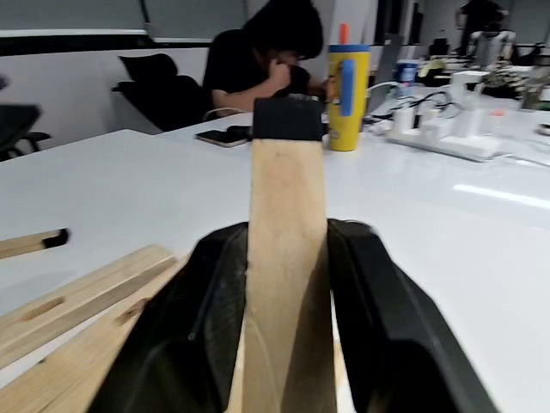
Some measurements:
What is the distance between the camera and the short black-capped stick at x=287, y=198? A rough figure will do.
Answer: Close to 9 cm.
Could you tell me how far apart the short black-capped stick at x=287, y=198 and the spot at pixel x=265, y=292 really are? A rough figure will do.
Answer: That's roughly 3 cm.
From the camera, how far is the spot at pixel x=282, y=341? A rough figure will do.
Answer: Somewhere near 8 cm.
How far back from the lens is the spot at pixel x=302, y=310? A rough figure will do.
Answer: Depth: 8 cm.
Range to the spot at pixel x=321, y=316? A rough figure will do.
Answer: 8 cm from the camera.
